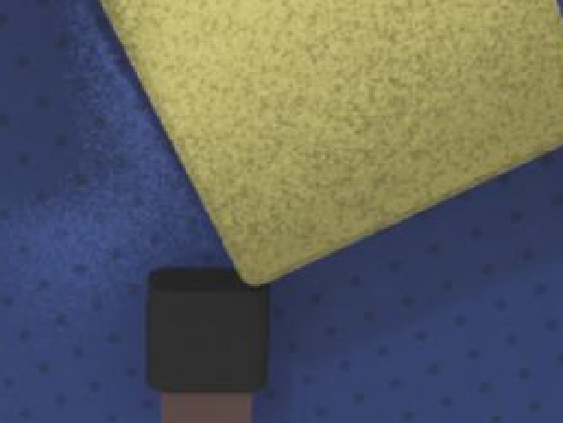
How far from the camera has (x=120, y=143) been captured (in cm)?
19.1

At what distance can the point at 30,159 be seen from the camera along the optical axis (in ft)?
0.621

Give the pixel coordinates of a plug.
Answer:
(205, 353)

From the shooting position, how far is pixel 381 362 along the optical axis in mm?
211

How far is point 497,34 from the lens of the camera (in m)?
0.166

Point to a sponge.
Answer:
(325, 28)

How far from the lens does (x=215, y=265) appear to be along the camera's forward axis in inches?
7.88
